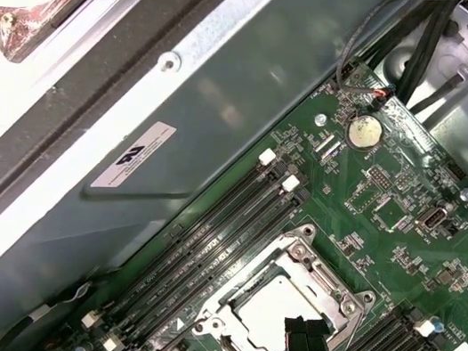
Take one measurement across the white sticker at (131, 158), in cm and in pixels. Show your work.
True span ≈ 3.0 cm
Endpoints: (103, 186), (167, 124)
Span in the image = √((167 − 103)² + (186 − 124)²) = 89 px
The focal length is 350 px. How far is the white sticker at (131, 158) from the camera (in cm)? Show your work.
Distance = focal length × true span ÷ span in the image = 350 × 3.0 ÷ 89 = 11.8 cm
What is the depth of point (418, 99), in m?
0.23
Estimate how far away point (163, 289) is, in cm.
22.6
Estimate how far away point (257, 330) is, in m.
0.22
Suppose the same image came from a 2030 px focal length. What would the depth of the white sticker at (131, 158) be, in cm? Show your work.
Distance = focal length × true span ÷ span in the image = 2030 × 3.0 ÷ 89 = 68.4 cm
